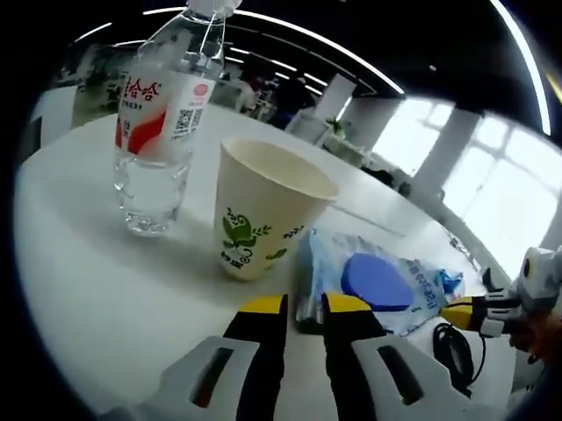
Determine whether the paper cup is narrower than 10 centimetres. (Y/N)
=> Y
